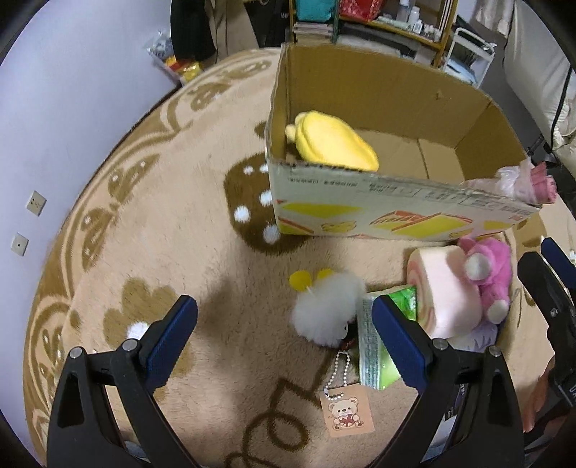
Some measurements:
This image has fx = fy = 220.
[request] Is the yellow plush located at (335, 140) farther from the camera than the beige round rug located at (162, 234), or is it the other way around?
1: the beige round rug
2: the yellow plush
[reply] 1: the beige round rug
[request] What distance is there between the white fluffy toy located at (324, 310) and the point at (273, 323)?
1: 0.7 centimetres
2: 5.4 centimetres
3: 1.4 centimetres
4: 2.8 centimetres
[reply] 2: 5.4 centimetres
[request] For the open cardboard box located at (396, 94) and the white fluffy toy located at (324, 310), how much farther from the camera is the first?
1: 0.7 centimetres
2: 1.5 centimetres
3: 6.9 centimetres
4: 3.2 centimetres
[reply] 4: 3.2 centimetres
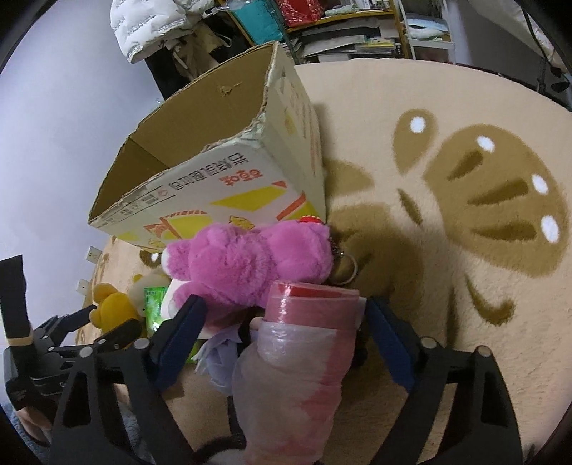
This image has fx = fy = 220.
[request] Is the pink plastic-wrapped roll located at (300, 357) farther from the camera than the point at (243, 338), or is it the other way around?
1: the pink plastic-wrapped roll located at (300, 357)
2: the point at (243, 338)
[reply] 2: the point at (243, 338)
[request] What distance is there between the pink plastic-wrapped roll located at (300, 357) and the point at (397, 412)?
1: 17.1 centimetres
2: 9.2 centimetres
3: 4.9 centimetres
4: 2.7 centimetres
[reply] 2: 9.2 centimetres
[request] For the pink plush bear located at (250, 264) and the point at (384, 317), how much farther from the camera is the first?
1: 5.8 centimetres
2: 3.3 centimetres
[reply] 2: 3.3 centimetres
